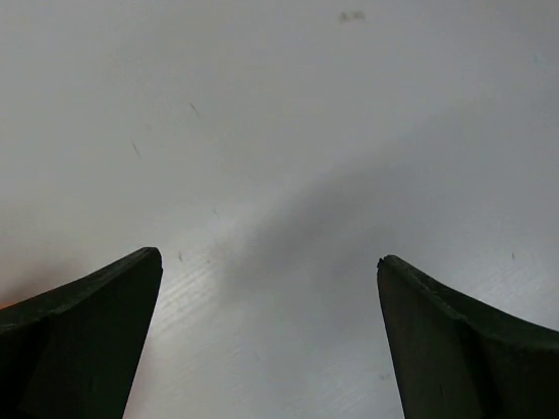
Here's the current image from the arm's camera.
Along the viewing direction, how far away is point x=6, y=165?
Roughly 34.9 cm from the viewpoint.
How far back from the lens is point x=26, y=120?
About 35.3 cm from the camera.
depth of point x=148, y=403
Maybe 33.8 cm.
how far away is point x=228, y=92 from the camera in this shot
Close to 36.6 cm.
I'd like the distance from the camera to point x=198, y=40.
36.9 cm from the camera.
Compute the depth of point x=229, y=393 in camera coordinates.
34.3 cm or so.
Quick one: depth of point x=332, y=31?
37.8 cm from the camera.
